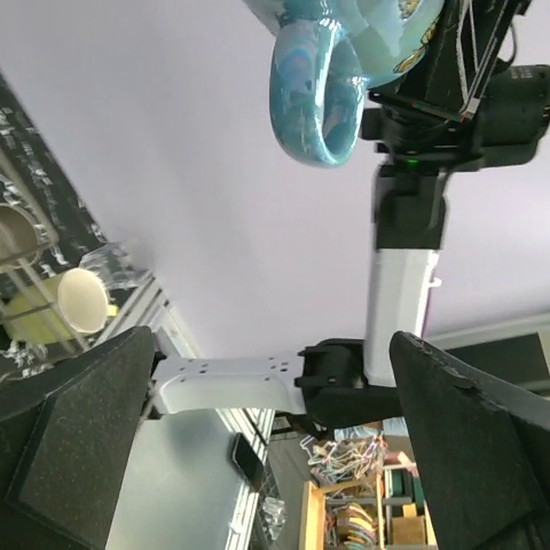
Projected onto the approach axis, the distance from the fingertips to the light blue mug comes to 6.6 centimeters.
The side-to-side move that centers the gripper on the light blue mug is 1.7 centimeters right.
